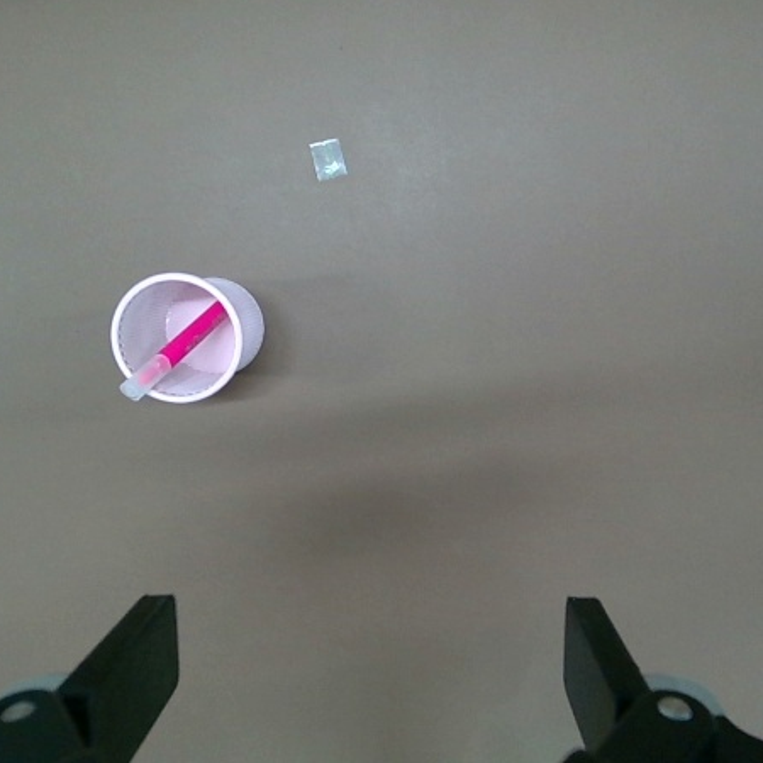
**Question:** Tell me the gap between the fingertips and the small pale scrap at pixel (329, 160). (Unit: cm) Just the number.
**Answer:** 43.4

